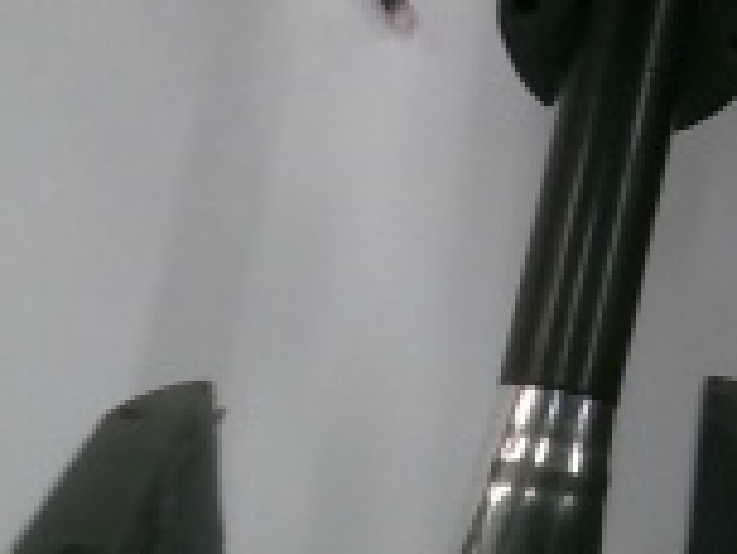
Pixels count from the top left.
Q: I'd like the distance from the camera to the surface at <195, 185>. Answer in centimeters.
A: 18.4cm.
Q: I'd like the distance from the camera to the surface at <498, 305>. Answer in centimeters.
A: 18.2cm.
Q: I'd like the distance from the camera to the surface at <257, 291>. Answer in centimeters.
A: 17.8cm.
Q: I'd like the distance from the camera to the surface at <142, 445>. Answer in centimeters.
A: 8.7cm.
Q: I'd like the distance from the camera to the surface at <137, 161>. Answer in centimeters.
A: 18.4cm.
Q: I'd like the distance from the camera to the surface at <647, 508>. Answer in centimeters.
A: 17.2cm.
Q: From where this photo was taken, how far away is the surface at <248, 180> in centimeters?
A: 18.5cm.
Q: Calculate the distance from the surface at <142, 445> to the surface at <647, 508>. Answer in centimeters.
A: 11.0cm.
